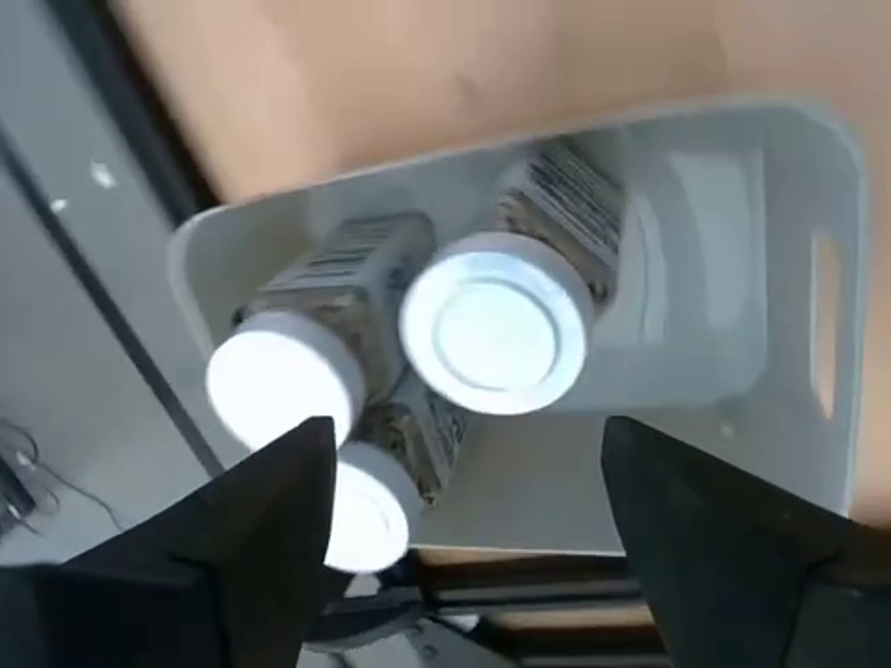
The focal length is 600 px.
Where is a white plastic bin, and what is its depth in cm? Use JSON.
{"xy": [741, 175], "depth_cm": 20.6}
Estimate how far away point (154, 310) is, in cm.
143.8
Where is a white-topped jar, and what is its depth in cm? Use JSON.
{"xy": [511, 295], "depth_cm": 14.1}
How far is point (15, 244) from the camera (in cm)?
147.5
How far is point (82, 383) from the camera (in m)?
1.650
